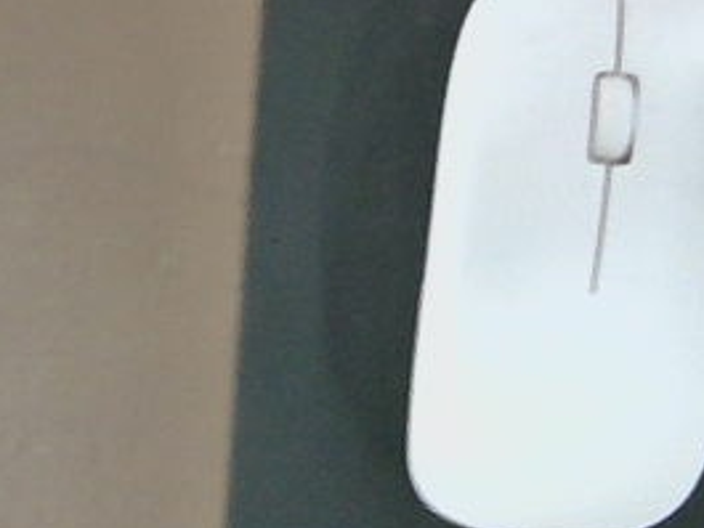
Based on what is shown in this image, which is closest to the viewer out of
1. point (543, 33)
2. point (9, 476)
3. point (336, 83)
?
point (543, 33)

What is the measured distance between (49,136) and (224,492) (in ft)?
0.261

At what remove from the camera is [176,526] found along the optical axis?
0.837 feet

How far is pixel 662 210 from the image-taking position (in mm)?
213

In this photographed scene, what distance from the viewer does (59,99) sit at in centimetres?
22.9

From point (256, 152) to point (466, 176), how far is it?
0.044 meters

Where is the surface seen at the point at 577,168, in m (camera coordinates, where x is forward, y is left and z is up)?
(0.211, -0.039, 0.016)

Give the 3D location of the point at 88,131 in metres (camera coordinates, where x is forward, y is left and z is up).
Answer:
(0.231, 0.049, 0.025)

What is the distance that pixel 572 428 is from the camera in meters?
0.229

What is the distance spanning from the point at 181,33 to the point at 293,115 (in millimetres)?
25

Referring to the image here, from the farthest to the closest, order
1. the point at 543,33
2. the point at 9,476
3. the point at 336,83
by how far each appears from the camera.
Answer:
the point at 9,476
the point at 336,83
the point at 543,33

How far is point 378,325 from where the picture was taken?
243 mm

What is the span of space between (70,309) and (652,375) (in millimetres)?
111

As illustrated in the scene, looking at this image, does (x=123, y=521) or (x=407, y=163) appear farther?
(x=123, y=521)

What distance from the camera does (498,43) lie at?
207 millimetres

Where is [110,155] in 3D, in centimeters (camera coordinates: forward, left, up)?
(23.2, 4.5, 2.0)

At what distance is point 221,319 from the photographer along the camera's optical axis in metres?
0.242

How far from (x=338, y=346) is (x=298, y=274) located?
0.017 metres

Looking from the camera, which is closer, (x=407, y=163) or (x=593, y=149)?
(x=593, y=149)

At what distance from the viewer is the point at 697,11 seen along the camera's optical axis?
0.210 meters

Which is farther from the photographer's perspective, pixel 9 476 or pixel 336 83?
pixel 9 476

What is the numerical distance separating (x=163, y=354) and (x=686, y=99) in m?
0.110

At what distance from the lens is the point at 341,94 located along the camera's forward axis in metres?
0.229
